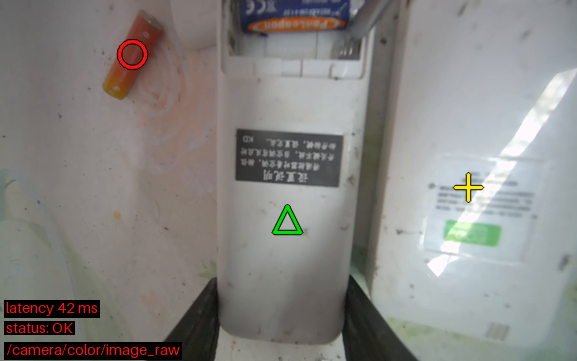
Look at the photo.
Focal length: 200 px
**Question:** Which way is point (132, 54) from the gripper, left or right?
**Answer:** Left.

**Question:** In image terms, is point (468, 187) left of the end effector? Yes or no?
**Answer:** No.

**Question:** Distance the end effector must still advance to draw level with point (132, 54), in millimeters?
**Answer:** 53 millimetres.

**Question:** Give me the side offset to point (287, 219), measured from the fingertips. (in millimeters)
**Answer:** Right by 3 millimetres.

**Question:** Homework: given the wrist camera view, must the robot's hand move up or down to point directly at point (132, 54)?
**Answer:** Up.

